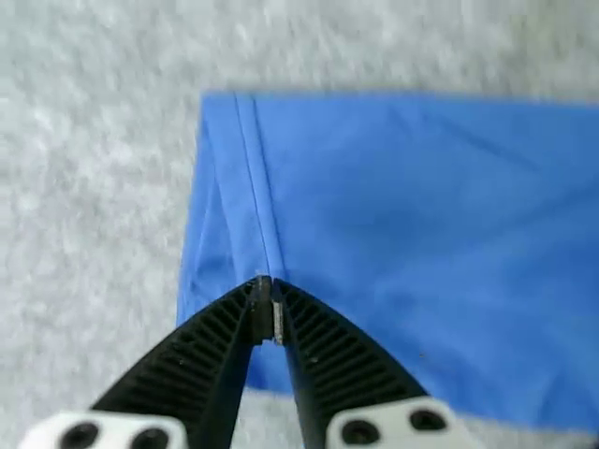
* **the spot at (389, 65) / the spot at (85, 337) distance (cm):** 16.4
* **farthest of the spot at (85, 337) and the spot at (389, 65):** spot at (85, 337)
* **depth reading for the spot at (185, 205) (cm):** 16.0
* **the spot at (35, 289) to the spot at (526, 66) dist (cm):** 20.3
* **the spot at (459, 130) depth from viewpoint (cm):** 14.7
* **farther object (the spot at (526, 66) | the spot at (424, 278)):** spot at (424, 278)
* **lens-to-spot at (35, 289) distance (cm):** 17.6
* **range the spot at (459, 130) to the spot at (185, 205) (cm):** 10.1
